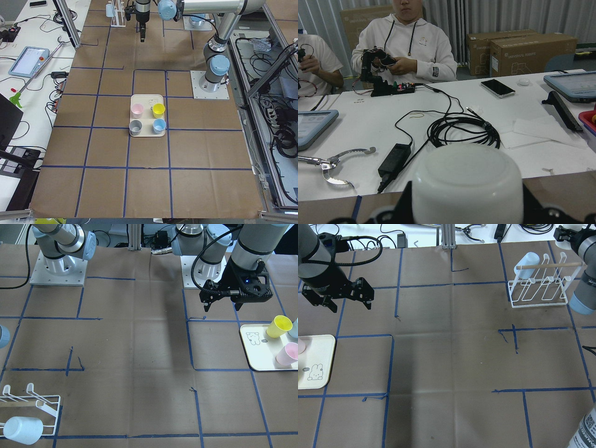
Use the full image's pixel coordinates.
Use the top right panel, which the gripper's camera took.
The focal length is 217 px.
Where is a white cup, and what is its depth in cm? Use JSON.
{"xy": [468, 184], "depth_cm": 10.6}
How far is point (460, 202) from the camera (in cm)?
10.0
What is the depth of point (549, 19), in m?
3.062
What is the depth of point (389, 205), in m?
0.403
